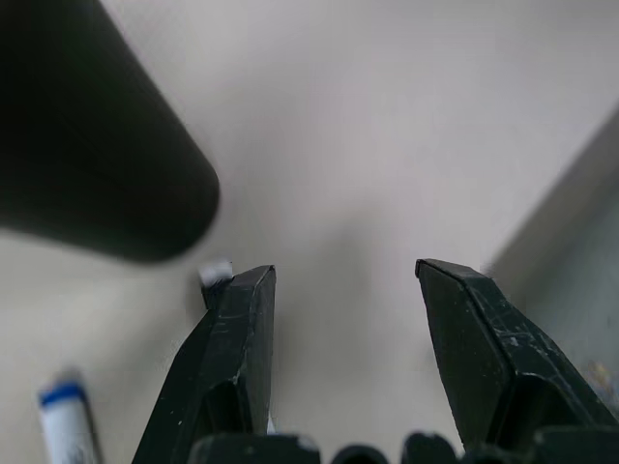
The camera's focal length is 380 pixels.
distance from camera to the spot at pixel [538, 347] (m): 0.064
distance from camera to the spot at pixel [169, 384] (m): 0.062
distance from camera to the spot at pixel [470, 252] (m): 0.184
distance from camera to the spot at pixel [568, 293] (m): 0.181
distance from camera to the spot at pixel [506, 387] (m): 0.061
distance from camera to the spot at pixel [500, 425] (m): 0.064
